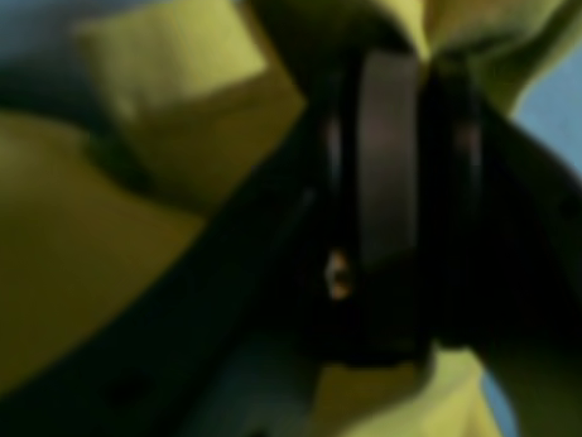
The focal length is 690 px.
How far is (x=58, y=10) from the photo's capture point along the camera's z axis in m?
0.167

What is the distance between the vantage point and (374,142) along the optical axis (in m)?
0.093

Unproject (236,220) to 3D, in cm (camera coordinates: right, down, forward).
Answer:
(-0.6, 0.0, 8.4)

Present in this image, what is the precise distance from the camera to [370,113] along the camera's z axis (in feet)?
0.310

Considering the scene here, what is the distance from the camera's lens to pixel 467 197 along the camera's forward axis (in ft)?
0.295

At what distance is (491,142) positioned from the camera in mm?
91

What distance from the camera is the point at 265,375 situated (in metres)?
0.078

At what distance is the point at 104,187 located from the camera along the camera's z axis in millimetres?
144

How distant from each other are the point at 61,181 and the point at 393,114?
7.6 centimetres

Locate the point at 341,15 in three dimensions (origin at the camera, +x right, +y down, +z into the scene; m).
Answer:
(0.008, -0.033, 0.111)

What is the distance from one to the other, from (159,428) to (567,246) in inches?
1.72

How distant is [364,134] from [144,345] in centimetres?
4.2

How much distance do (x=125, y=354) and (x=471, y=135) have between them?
0.051 metres

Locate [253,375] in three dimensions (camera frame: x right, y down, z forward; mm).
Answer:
(-3, 16, 74)

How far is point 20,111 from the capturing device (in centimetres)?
16.9

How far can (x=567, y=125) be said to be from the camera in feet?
0.585
